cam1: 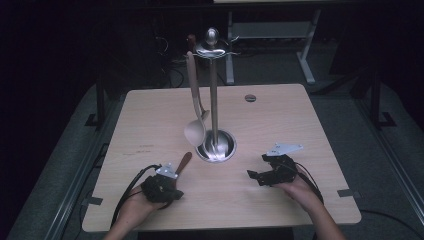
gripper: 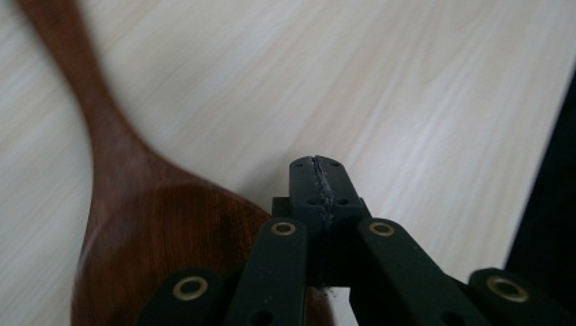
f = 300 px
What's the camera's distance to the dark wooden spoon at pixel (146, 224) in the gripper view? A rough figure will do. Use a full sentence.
The photo places the dark wooden spoon at pixel (146, 224) in the gripper view at a depth of 9 centimetres.

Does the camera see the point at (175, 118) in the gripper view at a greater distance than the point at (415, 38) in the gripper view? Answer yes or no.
No

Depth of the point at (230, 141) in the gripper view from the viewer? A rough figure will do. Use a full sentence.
From the look of it, the point at (230, 141) in the gripper view is 12 centimetres from the camera.

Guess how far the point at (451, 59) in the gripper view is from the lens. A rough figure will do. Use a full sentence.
The z-distance from the camera to the point at (451, 59) in the gripper view is 15 centimetres.

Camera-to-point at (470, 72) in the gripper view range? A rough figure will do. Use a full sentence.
Measured from the camera, the point at (470, 72) in the gripper view is 15 centimetres away.

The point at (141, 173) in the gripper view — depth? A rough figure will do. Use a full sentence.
Along the camera's viewing axis, the point at (141, 173) in the gripper view is 9 centimetres out.

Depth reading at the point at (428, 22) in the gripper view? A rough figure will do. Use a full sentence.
The depth of the point at (428, 22) in the gripper view is 15 centimetres.

